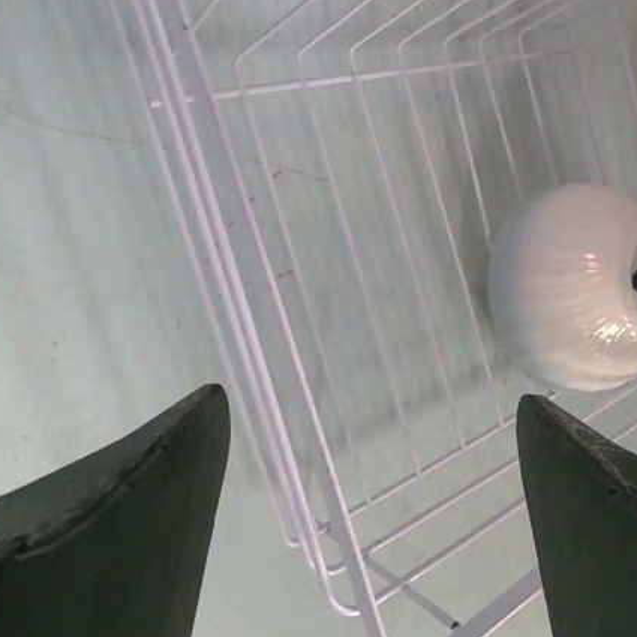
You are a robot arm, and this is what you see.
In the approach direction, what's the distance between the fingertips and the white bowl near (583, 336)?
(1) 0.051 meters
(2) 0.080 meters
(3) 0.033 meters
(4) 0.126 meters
4
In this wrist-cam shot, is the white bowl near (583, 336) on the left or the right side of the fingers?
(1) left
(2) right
2
